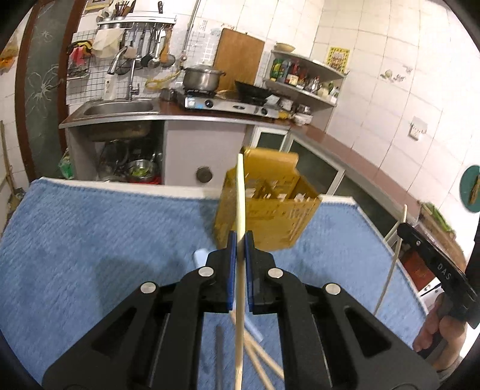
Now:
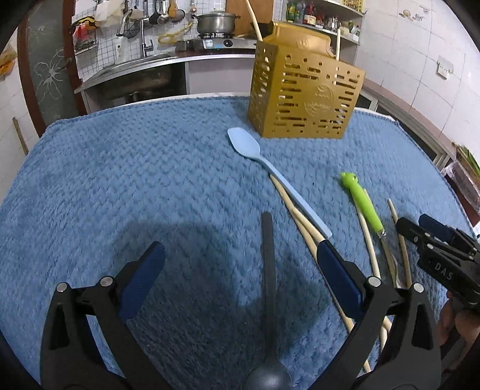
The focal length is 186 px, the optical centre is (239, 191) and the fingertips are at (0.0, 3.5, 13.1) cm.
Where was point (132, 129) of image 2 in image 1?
[115, 226]
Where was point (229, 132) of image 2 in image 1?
[195, 255]
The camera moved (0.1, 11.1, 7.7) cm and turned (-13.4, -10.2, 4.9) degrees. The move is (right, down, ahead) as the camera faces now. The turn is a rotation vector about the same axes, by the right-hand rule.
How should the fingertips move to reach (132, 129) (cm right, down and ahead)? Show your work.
Same point in image 1: (115, 226)
Lens distortion: too large to triangulate
Depth ≈ 24.7 cm
Right of the camera ≈ -17.1 cm
Down from the camera ≈ -9.9 cm
Offset = (right, down, depth) - fingertips = (-17.1, -9.9, 24.7) - (0.0, 3.5, 13.1) = (-17.1, -13.4, 11.6) cm
If I closed now, would that point be between the fingertips? no
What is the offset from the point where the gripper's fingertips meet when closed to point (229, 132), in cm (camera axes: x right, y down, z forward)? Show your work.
Same point in image 1: (195, 255)
Lens distortion: too large to triangulate
Depth ≈ 22.7 cm
Right of the camera ≈ -1.3 cm
Down from the camera ≈ -7.5 cm
Offset = (right, down, depth) - fingertips = (-1.3, -7.5, 22.7) - (0.0, 3.5, 13.1) = (-1.3, -11.0, 9.6) cm
If I closed now, would that point be between the fingertips? no
